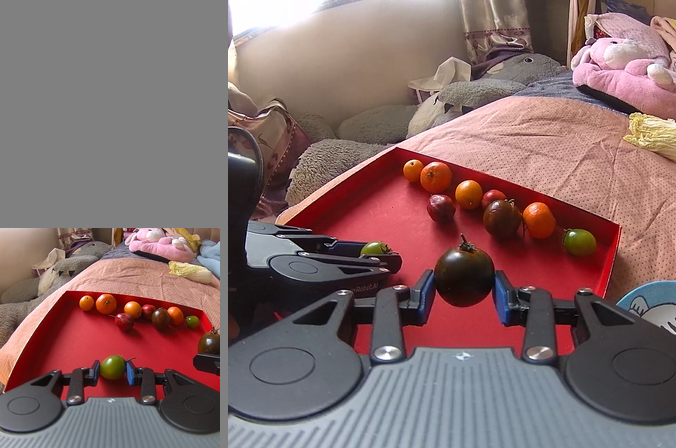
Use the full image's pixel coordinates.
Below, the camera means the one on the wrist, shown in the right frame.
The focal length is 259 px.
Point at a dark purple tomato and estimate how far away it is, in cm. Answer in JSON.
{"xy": [464, 277], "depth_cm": 12.6}
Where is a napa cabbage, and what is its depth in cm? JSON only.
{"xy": [671, 147], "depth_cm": 34.5}
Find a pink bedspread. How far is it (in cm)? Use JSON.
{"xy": [585, 152], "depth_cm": 38.8}
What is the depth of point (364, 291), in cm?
15.6
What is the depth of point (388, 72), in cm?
115.1
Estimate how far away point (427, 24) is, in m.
1.148
